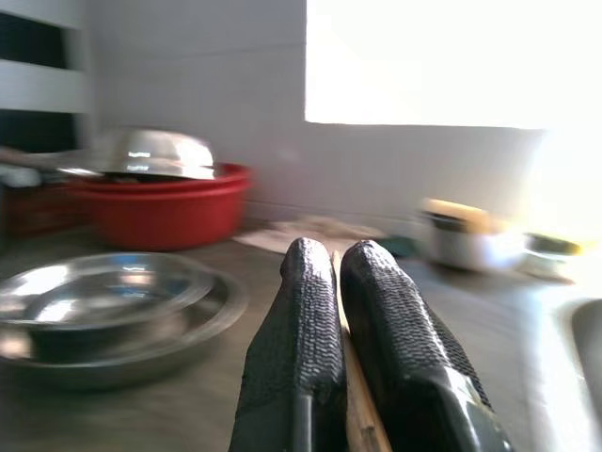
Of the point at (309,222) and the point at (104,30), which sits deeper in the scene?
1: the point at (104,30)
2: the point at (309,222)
1
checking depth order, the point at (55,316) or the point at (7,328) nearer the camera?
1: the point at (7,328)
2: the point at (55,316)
1
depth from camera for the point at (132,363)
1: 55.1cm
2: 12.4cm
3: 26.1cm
3
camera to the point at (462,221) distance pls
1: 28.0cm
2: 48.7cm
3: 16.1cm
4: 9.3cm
2
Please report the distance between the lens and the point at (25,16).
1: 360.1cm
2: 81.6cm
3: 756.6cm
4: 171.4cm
2
